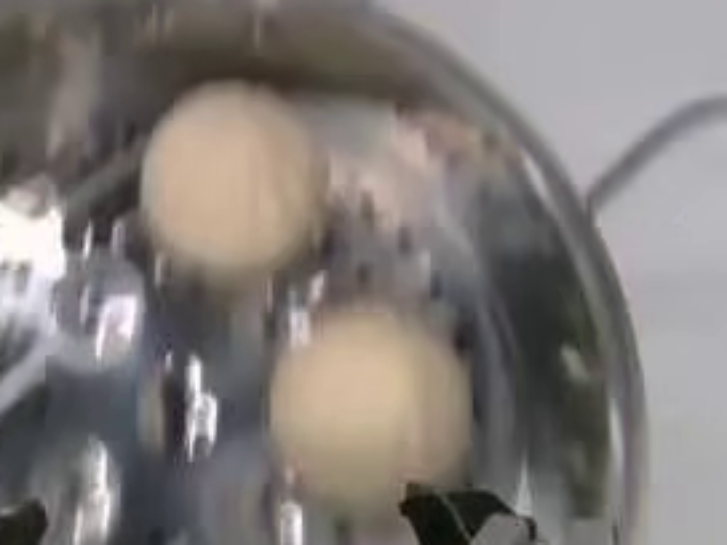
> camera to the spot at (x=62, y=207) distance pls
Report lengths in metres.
0.351 metres
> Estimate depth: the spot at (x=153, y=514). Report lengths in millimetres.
317 millimetres
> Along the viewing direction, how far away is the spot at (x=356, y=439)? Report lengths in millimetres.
307 millimetres
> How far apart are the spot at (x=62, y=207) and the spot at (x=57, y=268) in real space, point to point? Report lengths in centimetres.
2.8 centimetres
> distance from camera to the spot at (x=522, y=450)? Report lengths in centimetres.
32.6 centimetres
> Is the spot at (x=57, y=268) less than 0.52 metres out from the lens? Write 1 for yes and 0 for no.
1
